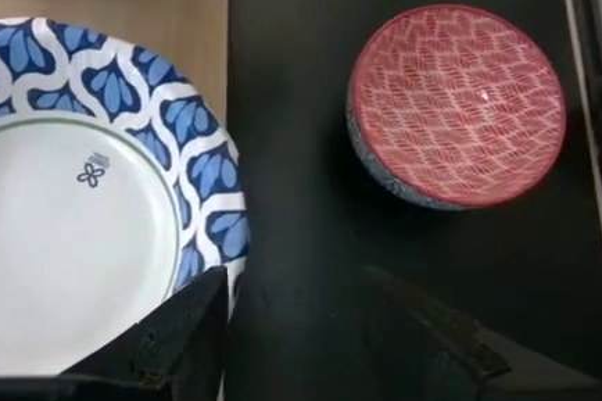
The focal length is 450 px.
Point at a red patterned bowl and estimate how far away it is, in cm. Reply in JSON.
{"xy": [458, 121], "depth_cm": 29.5}
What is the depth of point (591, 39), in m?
0.327
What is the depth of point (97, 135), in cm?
21.3
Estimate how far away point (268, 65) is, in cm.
30.4
